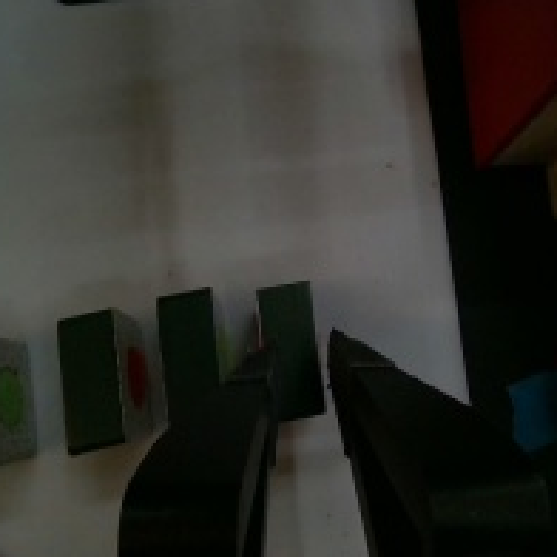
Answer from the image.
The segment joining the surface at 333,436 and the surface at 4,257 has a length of 6 inches.
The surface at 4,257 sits 7 inches from the camera.
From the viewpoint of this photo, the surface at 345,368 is 5 inches away.
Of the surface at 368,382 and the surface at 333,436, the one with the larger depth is the surface at 333,436.
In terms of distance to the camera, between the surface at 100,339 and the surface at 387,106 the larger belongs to the surface at 387,106.
